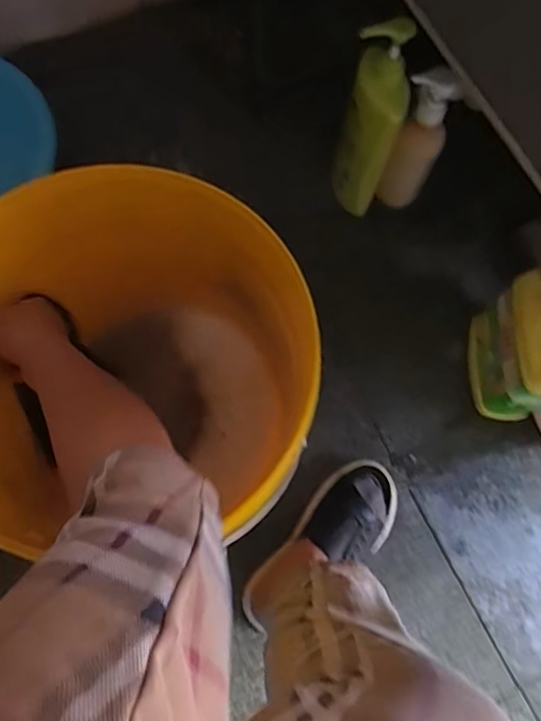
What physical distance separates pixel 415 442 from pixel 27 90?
2.461 feet

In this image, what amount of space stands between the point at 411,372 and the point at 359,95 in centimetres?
37.9

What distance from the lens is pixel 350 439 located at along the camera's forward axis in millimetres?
755

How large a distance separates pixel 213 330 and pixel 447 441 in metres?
0.362

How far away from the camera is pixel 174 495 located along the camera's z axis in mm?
252

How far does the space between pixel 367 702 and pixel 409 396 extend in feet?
1.774

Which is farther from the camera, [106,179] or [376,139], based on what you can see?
[376,139]

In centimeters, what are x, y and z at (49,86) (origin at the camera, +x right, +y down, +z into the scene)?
(-33.3, -41.4, 81.8)

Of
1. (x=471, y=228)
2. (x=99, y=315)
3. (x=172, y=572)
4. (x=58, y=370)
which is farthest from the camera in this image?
(x=471, y=228)

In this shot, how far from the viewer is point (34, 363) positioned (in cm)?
45.0

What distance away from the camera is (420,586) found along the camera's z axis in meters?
0.696

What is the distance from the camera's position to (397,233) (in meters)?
0.865

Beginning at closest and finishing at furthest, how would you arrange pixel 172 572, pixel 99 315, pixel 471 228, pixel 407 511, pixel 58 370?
pixel 172 572 → pixel 58 370 → pixel 99 315 → pixel 407 511 → pixel 471 228

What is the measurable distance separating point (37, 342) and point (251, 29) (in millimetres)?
604

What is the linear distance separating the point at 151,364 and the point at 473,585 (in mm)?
487

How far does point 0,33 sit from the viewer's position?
3.449ft

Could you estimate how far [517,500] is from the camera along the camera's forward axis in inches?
28.80

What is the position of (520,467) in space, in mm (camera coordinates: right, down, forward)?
(336, 144, 750)

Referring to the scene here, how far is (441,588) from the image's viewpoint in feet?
2.273

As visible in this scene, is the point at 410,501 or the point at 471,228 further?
the point at 471,228

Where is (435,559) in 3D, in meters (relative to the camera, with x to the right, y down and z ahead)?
(0.207, 0.250, 0.701)

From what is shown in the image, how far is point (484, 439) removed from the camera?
76.5cm

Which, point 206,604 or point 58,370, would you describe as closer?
point 206,604
